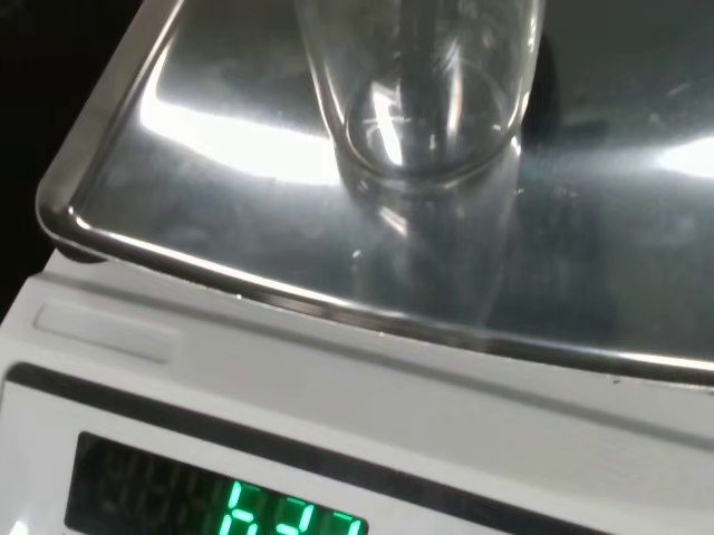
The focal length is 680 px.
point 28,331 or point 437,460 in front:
Point 437,460.
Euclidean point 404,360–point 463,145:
2 inches.
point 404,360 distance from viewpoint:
7 inches.
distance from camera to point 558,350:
6 inches.
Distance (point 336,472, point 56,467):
3 inches.
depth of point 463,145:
7 inches.
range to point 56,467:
7 inches.
